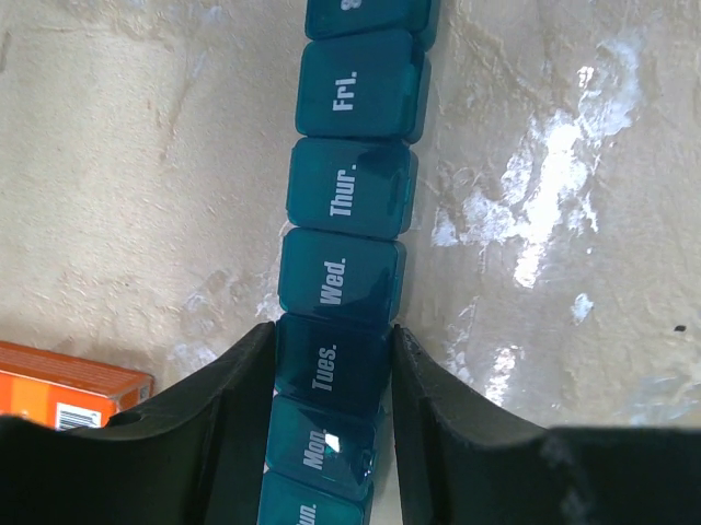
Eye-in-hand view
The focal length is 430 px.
From the lens, point (x=675, y=299) is about 14.4 cm away.
Measured from the camera, point (x=283, y=72) is 15.5 cm away.
The range from the camera to point (x=655, y=498) is 3.0 cm.
The depth of point (x=589, y=280) is 14.8 cm.
From the viewpoint of this photo, point (x=608, y=59) is 13.9 cm away.
